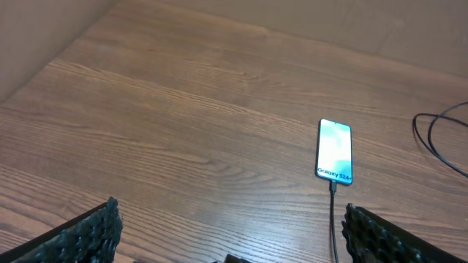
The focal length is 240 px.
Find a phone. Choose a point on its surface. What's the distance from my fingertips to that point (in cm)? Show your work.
Where the fingertips would meet: pixel (232, 216), depth: about 9.5 cm
Phone: pixel (333, 167), depth: about 49.9 cm
Ahead = object depth - fingertip depth = 49.9 - 9.5 = 40.4 cm
Right of the fingertips: about 21.0 cm
Down from the fingertips: about 4.1 cm
Total distance = sqrt(ahead^2 + right^2 + down^2) = sqrt(40.4^2 + 21.0^2 + 4.1^2) = 45.7 cm
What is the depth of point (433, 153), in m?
0.56
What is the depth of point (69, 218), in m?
0.39
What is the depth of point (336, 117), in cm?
59.2
